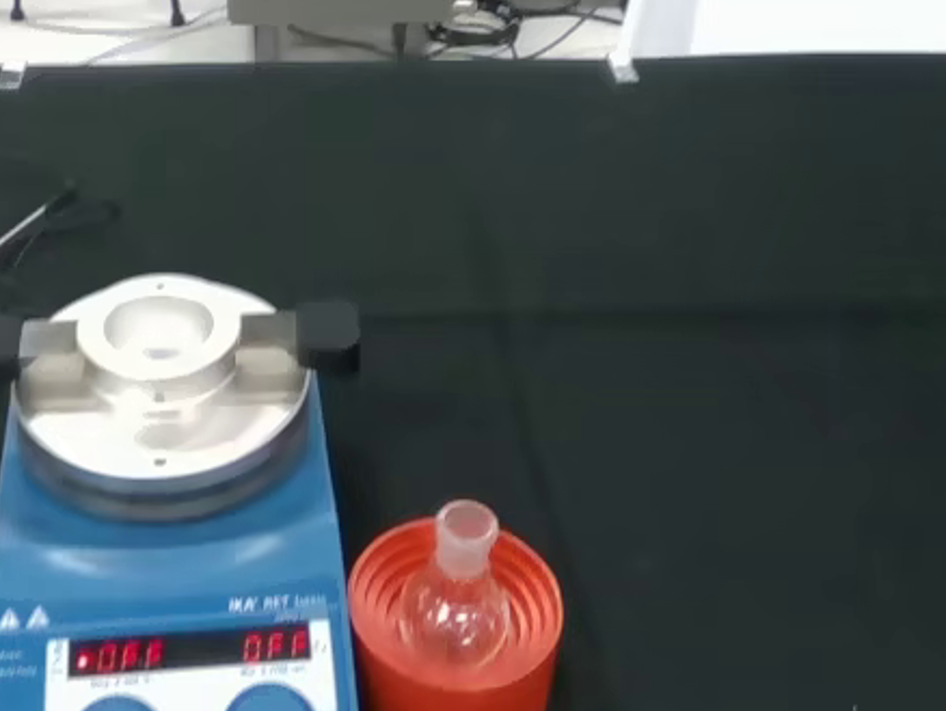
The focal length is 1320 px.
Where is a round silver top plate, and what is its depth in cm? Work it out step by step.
Pixel: (147, 409)
Edges: (35, 443), (248, 348)
Size in pixels = √((248 - 35)² + (443 - 348)²) = 233 px
Actual size ≈ 10.6 cm
Depth = focal length × actual size / size in pixels = 1320 × 10.6 / 233 = 60.1 cm
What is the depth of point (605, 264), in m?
0.866
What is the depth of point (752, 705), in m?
0.598
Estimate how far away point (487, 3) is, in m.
2.866
